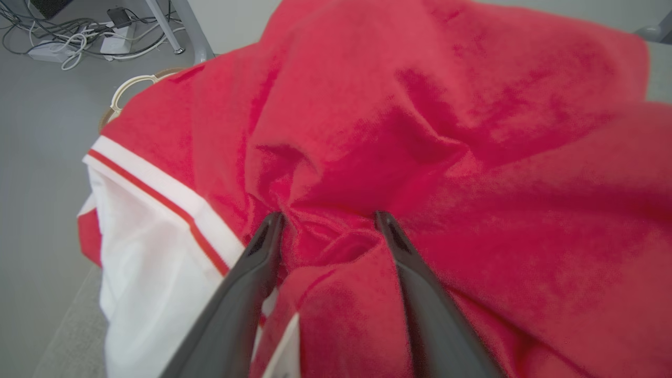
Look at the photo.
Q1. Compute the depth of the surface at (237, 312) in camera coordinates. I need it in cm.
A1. I'd estimate 6.6 cm.

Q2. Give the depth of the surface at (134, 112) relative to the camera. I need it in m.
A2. The surface at (134, 112) sits about 0.157 m away.

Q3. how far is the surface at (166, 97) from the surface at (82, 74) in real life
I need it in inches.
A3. About 47.6 in, straight-line.

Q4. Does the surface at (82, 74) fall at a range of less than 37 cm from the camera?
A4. No

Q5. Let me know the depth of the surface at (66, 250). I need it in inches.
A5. It's 23.0 in away.

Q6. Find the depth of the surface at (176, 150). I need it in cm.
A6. Approximately 14.6 cm.

